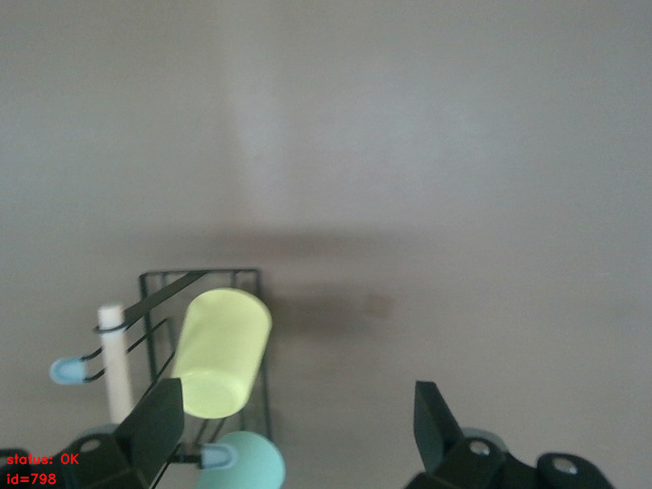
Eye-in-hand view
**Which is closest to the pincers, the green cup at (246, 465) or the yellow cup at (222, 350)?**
closer: the yellow cup

